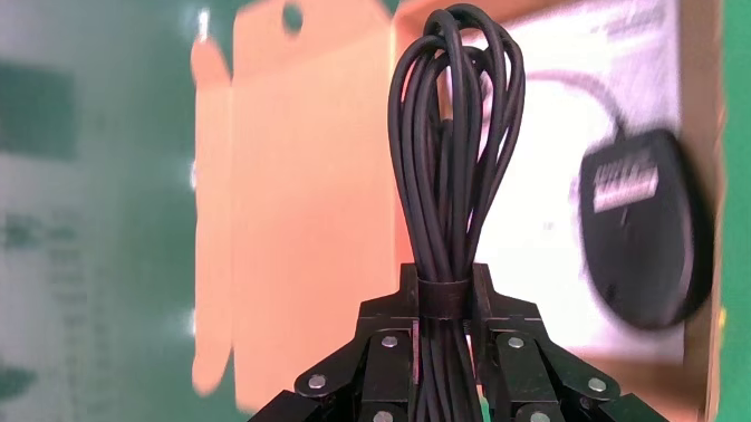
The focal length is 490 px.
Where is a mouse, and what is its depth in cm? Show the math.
Position in the image: (645, 226)
Edge pixels: (640, 131), (653, 332)
Size in pixels = sqrt((653 - 640)^2 + (332 - 131)^2) = 201 px
Real size: about 10.0 cm
Depth = focal length * real size / size in pixels = 490 * 10.0 / 201 = 24.4 cm
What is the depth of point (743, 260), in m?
0.224
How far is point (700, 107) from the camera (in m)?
0.233
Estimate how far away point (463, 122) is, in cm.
14.1
